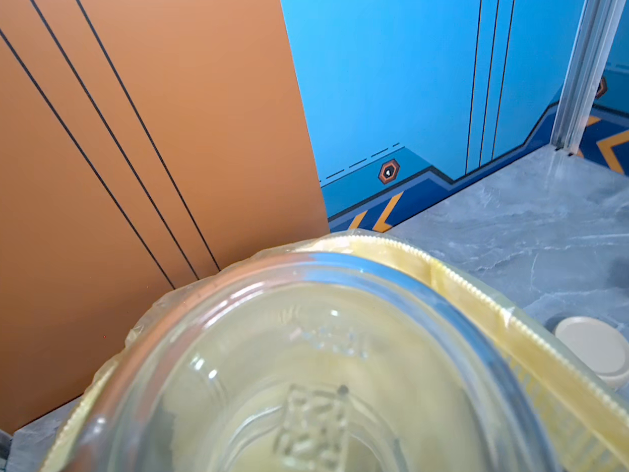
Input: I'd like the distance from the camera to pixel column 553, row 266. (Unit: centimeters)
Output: About 53.1 centimeters
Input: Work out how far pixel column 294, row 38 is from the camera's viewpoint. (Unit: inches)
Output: About 16.6 inches
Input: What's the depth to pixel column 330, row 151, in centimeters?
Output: About 53.4 centimeters
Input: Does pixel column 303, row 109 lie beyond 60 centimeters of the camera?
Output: No
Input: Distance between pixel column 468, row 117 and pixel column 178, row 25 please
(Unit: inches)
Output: About 20.1 inches
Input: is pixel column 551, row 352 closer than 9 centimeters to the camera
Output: No
